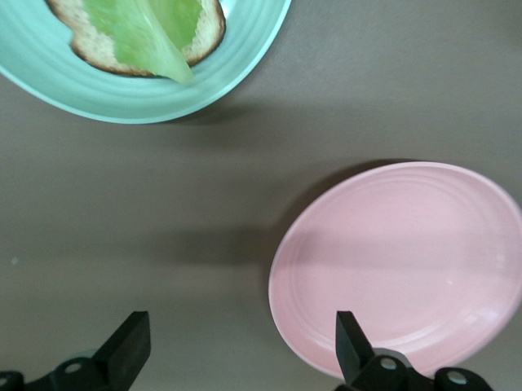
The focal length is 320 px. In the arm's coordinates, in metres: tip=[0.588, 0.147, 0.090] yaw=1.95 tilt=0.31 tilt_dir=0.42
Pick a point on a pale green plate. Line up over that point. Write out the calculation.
Pale green plate: pixel (38, 61)
Spot straight below the gripper: (248, 234)
Offset right in the picture ≈ -0.121 m
Offset up in the picture ≈ 0.127 m
Picture right, in the arm's axes = (cos(yaw), sin(yaw)) = (cos(1.95), sin(1.95)) = (-0.370, 0.929)
Picture up, in the arm's axes = (-sin(yaw), cos(yaw)) = (-0.929, -0.370)
Move = offset right · picture right + offset up · picture up = -0.121 · (-0.370, 0.929) + 0.127 · (-0.929, -0.370) = (-0.073, -0.159) m
Goal = tip + move = (0.588, 0.147) + (-0.073, -0.159) = (0.515, -0.012) m
Length of the move = √((-0.073)² + (-0.159)²) = 0.175 m
Lined up already (within 0.02 m)? 0.175 ≥ 0.02, so no
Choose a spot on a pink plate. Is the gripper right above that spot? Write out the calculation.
Pink plate: pixel (410, 246)
Spot straight below the gripper: (248, 234)
Offset right in the picture ≈ 0.128 m
Offset up in the picture ≈ -0.013 m
Picture right, in the arm's axes = (cos(yaw), sin(yaw)) = (cos(1.95), sin(1.95)) = (-0.370, 0.929)
Picture up, in the arm's axes = (-sin(yaw), cos(yaw)) = (-0.929, -0.370)
Move = offset right · picture right + offset up · picture up = 0.128 · (-0.370, 0.929) + (-0.013) · (-0.929, -0.370) = (-0.035, 0.124) m
Goal = tip + move = (0.588, 0.147) + (-0.035, 0.124) = (0.553, 0.271) m
Length of the move = √((-0.035)² + 0.124²) = 0.129 m
Lined up (within 0.02 m)? 0.129 ≥ 0.02, so no
